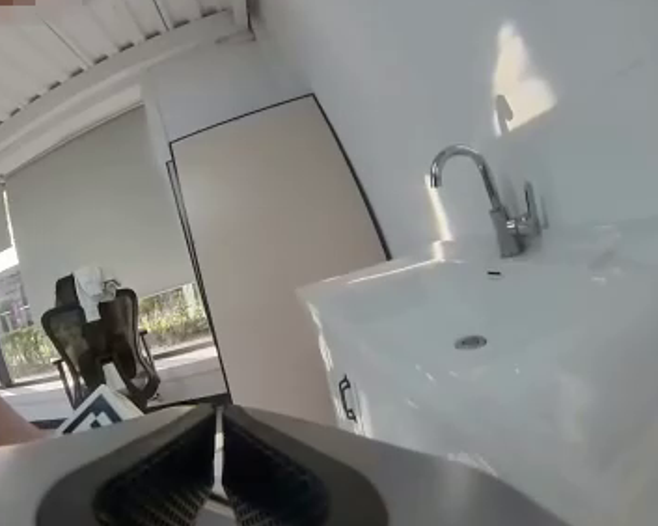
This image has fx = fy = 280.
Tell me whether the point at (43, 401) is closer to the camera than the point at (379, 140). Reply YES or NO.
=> NO
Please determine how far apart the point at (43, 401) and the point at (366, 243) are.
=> 3.11 m
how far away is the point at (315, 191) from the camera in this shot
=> 1.45 m
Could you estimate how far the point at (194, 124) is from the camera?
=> 1.77 m
